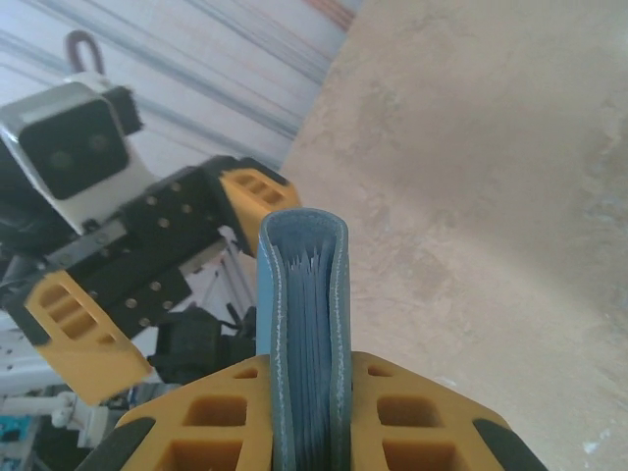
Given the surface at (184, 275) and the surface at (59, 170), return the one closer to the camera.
the surface at (59, 170)

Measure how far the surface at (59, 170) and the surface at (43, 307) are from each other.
6.3 cm

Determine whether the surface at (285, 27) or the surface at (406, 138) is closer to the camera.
the surface at (406, 138)

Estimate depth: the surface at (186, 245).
23.5 cm

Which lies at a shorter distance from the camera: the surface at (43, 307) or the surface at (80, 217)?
the surface at (43, 307)

